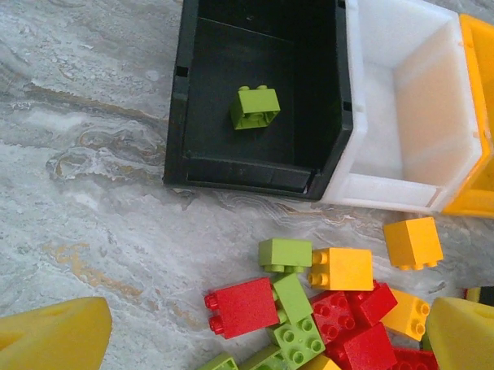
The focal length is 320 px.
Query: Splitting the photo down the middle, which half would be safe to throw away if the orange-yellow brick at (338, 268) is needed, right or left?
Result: Left
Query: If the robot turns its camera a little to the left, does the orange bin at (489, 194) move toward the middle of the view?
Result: No
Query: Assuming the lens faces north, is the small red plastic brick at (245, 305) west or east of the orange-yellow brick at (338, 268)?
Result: West
